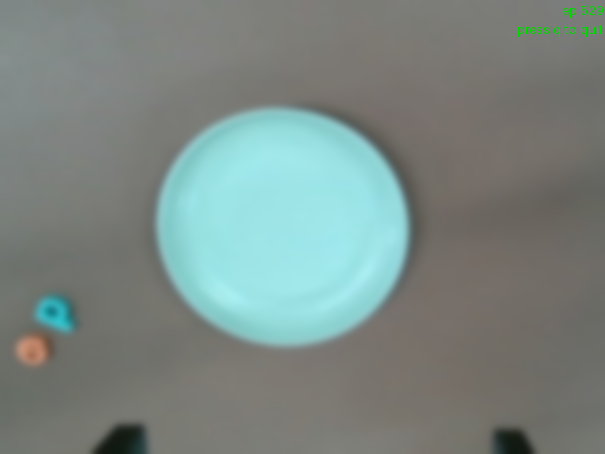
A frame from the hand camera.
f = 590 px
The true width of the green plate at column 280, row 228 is 8 inches.
